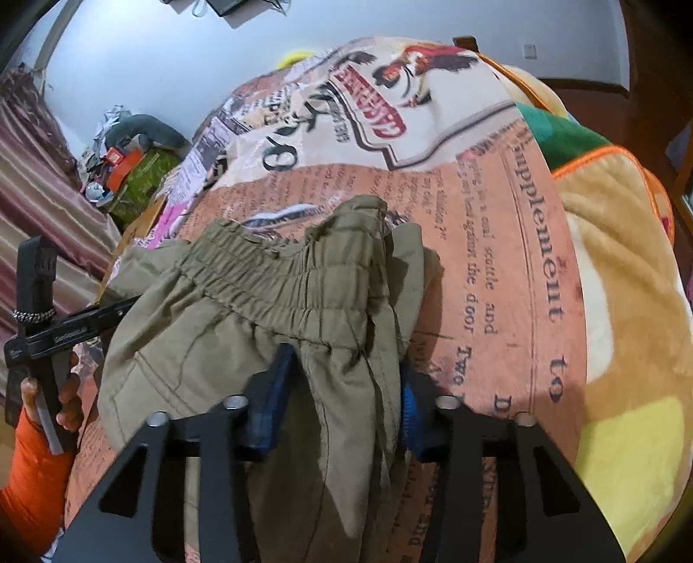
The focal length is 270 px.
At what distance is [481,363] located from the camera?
0.114 meters

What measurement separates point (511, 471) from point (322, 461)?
0.074 meters

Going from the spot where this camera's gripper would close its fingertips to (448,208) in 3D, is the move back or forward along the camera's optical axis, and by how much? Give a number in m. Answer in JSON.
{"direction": "forward", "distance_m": 0.048}

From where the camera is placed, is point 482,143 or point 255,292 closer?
point 255,292

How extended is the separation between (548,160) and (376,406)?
0.684ft

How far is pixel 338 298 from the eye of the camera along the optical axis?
0.400ft

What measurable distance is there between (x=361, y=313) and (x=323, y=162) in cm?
18.3

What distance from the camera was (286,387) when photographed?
9.4 centimetres

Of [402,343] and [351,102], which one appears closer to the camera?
[402,343]

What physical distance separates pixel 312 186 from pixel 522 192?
177 mm

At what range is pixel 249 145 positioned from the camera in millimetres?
298

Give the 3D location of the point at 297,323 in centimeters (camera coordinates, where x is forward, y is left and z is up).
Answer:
(12.6, 2.0, -1.7)

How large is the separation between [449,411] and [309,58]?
0.729 metres

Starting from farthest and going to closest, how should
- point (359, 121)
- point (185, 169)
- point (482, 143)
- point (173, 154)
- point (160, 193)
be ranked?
point (173, 154), point (160, 193), point (185, 169), point (359, 121), point (482, 143)

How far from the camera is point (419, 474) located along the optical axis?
9.3cm

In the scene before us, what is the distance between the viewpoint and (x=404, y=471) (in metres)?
0.092

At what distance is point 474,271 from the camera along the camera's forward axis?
14.3 centimetres

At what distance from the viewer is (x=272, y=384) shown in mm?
87

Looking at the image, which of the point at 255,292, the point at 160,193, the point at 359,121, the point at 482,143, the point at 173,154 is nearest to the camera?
the point at 255,292

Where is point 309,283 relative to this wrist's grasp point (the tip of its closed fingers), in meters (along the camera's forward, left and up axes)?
(0.006, 0.016, 0.039)

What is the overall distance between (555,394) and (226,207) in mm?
332

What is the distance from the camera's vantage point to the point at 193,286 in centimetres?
16.2

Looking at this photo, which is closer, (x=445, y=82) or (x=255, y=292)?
(x=255, y=292)

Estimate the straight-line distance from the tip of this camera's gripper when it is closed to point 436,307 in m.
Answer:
0.059

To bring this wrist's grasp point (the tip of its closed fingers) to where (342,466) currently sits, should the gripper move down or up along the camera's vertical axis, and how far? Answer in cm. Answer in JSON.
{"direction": "down", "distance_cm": 3.4}

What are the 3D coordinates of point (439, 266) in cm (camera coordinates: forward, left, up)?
(15.2, -6.0, 1.2)

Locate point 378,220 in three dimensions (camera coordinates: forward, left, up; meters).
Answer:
(0.143, -0.022, 0.037)
